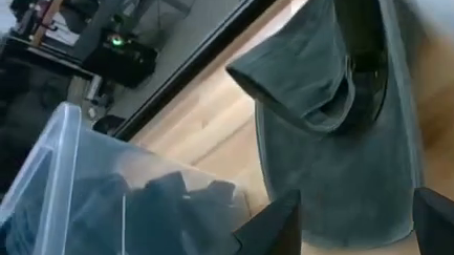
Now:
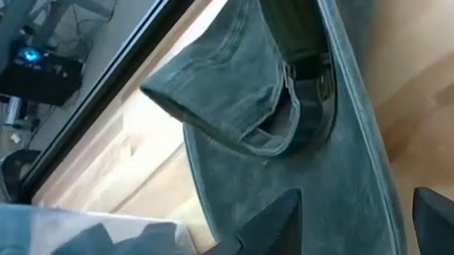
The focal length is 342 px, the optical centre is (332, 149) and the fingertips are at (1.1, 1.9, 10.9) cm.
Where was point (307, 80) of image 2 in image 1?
[364, 72]
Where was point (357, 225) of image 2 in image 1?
[390, 194]
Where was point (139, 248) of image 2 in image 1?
[207, 198]
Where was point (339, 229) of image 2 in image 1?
[374, 197]
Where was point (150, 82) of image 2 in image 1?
[234, 63]
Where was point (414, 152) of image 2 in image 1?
[447, 142]
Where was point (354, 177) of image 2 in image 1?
[393, 155]
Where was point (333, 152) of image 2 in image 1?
[378, 133]
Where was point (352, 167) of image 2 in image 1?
[392, 146]
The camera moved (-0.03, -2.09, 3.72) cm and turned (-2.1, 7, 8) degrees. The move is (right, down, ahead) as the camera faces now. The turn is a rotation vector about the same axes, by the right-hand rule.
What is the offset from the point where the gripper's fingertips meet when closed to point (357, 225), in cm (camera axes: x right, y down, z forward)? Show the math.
Same point in image 1: (390, 194)
Lens distortion: small
With the camera's turn undone = (390, 194) rotated by (2.1, -7, -8) degrees = (352, 175)
Parallax in y = 175 - 225 = -50 px
Pixels from centre = 175 - 149 = 26 px
Depth = (focal length * move down - pixels from centre * move ahead) / parallax = (342 * (-2.09) - 26 * 3.72) / (-50) = (-714.78 - 96.72) / (-50) = -811.5 / (-50) = 16.2 cm
Right of the camera = (x - centre x) * depth / focal length = (357 - 332) * 16.2 / 342 = 1.2 cm
Down from the camera = (y - centre y) * depth / focal length = (225 - 149) * 16.2 / 342 = 3.6 cm
From the fingertips = (right, down, depth) - fingertips = (1.2, 3.6, 16.2) - (1.1, 1.9, 10.9) = (0.1, 1.7, 5.3) cm
Between the fingers? no
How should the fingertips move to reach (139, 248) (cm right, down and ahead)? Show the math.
Same point in image 1: (207, 198)
Lens distortion: small
With the camera's turn undone = (207, 198) rotated by (2.1, -7, -8) degrees = (166, 208)
Parallax in y = 208 - 248 = -40 px
Pixels from centre = 208 - 149 = 59 px
Depth = (focal length * move down - pixels from centre * move ahead) / parallax = (342 * (-2.09) - 59 * 3.72) / (-40) = (-714.78 - 219.48) / (-40) = -934.26 / (-40) = 23.4 cm
Right of the camera = (x - centre x) * depth / focal length = (139 - 332) * 23.4 / 342 = -13.2 cm
Down from the camera = (y - centre y) * depth / focal length = (248 - 149) * 23.4 / 342 = 6.8 cm
From the fingertips = (right, down, depth) - fingertips = (-13.2, 6.8, 23.4) - (1.1, 1.9, 10.9) = (-14.3, 4.9, 12.5) cm
Between the fingers? no
